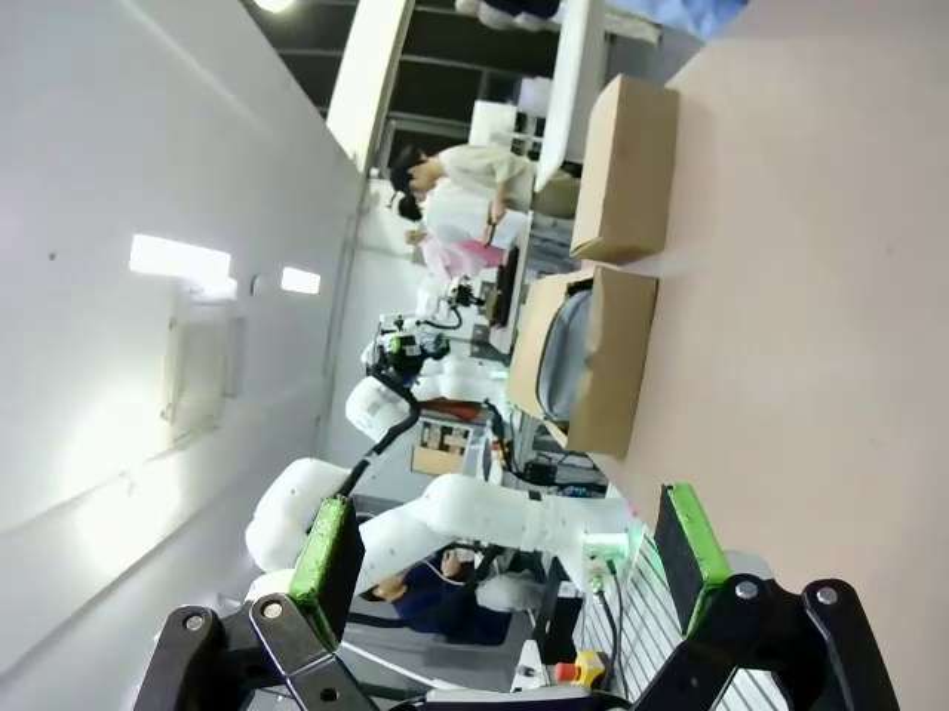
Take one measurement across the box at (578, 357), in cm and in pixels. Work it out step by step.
Physical size: about 24.8 cm
Opposite edges: (561, 445), (597, 266)
Size in the image = sqrt((597 - 561)^2 + (445 - 266)^2) = 183 px
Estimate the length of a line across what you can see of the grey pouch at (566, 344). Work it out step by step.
Physical size: about 19.0 cm
Opposite edges: (548, 418), (580, 291)
Size in the image = sqrt((580 - 548)^2 + (418 - 291)^2) = 131 px
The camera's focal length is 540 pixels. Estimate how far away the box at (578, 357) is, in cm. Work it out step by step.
Depth = focal length * physical size / size in the image = 540 * 24.8 / 183 = 73.2 cm
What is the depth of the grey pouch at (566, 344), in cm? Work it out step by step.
Depth = focal length * physical size / size in the image = 540 * 19.0 / 131 = 78.3 cm
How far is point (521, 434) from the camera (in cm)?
245.6
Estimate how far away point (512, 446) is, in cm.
255.0
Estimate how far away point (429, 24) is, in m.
5.79
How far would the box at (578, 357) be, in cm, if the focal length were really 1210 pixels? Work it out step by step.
Depth = focal length * physical size / size in the image = 1210 * 24.8 / 183 = 164.0 cm
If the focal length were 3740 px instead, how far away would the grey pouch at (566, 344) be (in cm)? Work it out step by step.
Depth = focal length * physical size / size in the image = 3740 * 19.0 / 131 = 542.4 cm
